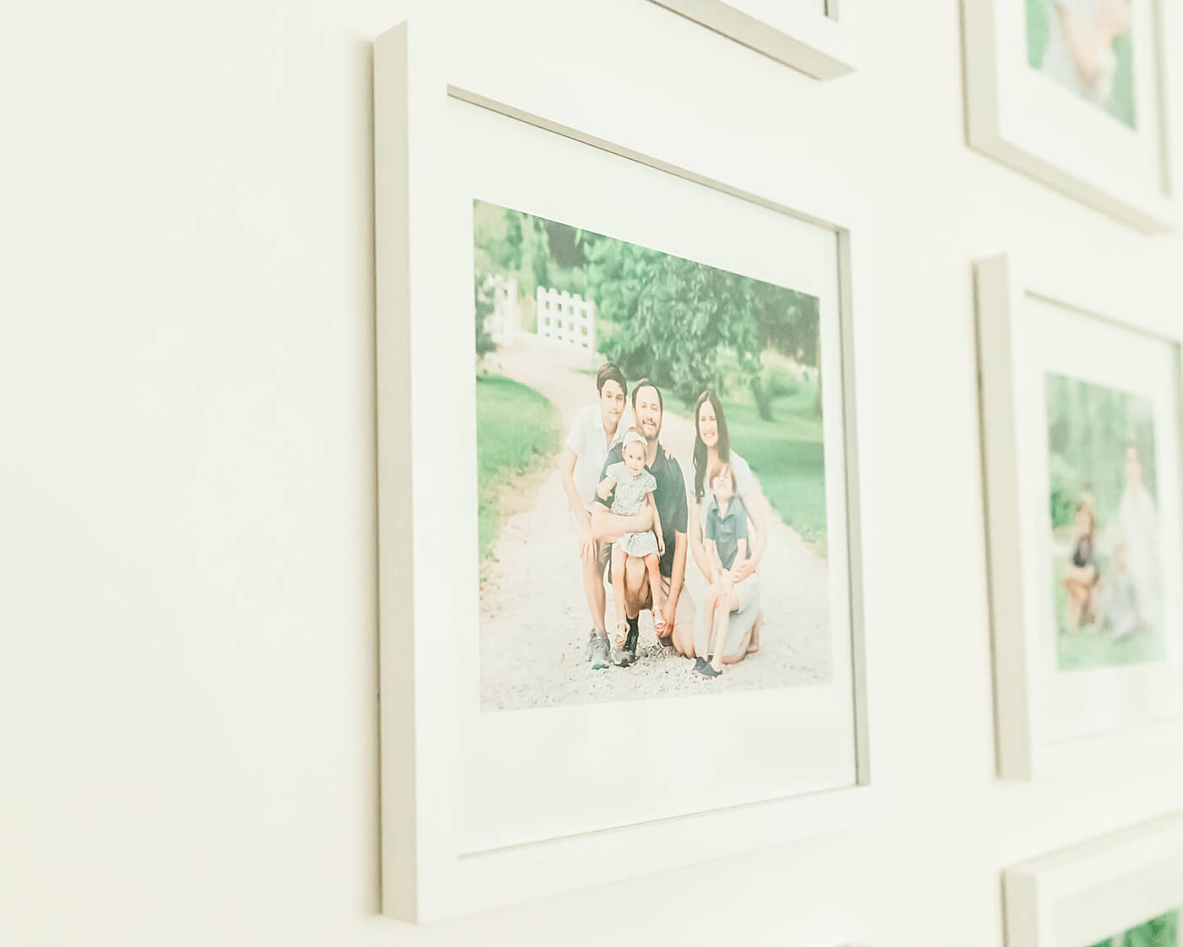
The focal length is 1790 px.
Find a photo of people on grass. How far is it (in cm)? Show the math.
Pixel: (644, 471)
Endpoints: (597, 233), (686, 692)
Apparent size = sqrt((686 - 597)^2 + (692 - 233)^2) = 468 px
Actual size: about 20.7 cm
Distance = focal length * actual size / apparent size = 1790 * 20.7 / 468 = 79.2 cm
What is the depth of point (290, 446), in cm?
68.7
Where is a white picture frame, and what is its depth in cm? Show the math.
Pixel: (417, 499)
Endpoints: (431, 15), (565, 889)
Apparent size = sqrt((565 - 431)^2 + (889 - 15)^2) = 884 px
Actual size: about 35.0 cm
Distance = focal length * actual size / apparent size = 1790 * 35.0 / 884 = 70.9 cm
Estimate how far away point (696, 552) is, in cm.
81.5
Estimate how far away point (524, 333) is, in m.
0.752
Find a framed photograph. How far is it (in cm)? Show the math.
Pixel: (602, 503)
Endpoints: (574, 134), (638, 873)
Apparent size = sqrt((638 - 574)^2 + (873 - 134)^2) = 742 px
Actual size: about 32.0 cm
Distance = focal length * actual size / apparent size = 1790 * 32.0 / 742 = 77.2 cm
